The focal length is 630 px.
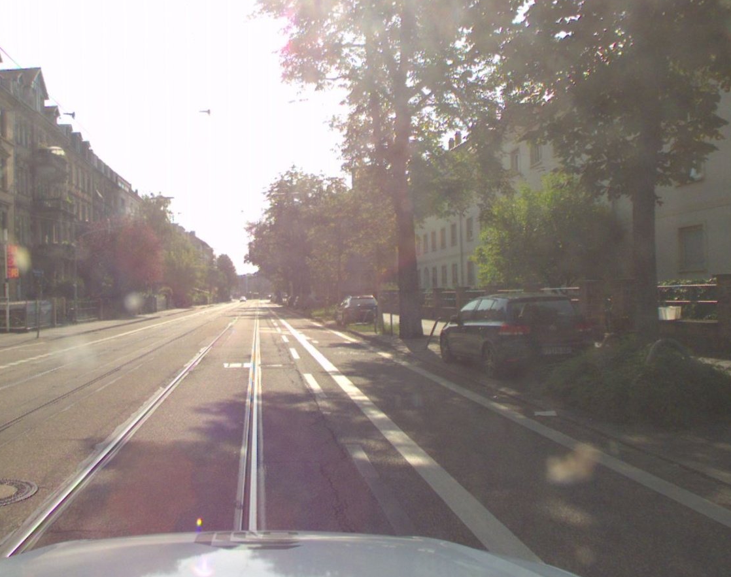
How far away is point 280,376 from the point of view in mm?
12721

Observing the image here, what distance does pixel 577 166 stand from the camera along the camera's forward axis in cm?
967

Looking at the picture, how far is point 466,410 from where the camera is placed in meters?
9.32

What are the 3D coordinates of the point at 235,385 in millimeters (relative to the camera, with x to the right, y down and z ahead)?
(-2423, 1758, 11296)

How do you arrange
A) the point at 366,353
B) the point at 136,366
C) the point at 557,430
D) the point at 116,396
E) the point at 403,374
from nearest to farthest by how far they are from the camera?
the point at 557,430
the point at 116,396
the point at 403,374
the point at 136,366
the point at 366,353

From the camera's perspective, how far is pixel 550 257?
27.3 metres

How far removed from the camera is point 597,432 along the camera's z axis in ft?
26.1

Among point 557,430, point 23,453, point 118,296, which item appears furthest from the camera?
point 118,296

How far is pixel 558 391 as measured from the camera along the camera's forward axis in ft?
30.7

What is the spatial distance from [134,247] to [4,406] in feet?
150

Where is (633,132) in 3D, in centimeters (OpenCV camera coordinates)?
(326, -196, 893)

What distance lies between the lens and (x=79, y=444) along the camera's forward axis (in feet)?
21.1

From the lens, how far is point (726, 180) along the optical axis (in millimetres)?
22630

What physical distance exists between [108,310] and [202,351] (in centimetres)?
2887

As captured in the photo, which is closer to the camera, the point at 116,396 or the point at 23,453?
the point at 23,453

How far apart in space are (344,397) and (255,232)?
53078 mm

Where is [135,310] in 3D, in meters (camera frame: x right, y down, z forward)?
(-21.36, 2.07, 55.41)

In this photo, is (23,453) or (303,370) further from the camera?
(303,370)

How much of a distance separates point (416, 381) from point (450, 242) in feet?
128

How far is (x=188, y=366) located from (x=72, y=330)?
74.5ft

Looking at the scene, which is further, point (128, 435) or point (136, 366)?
point (136, 366)

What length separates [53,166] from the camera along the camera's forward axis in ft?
152

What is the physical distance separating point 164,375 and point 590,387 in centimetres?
808
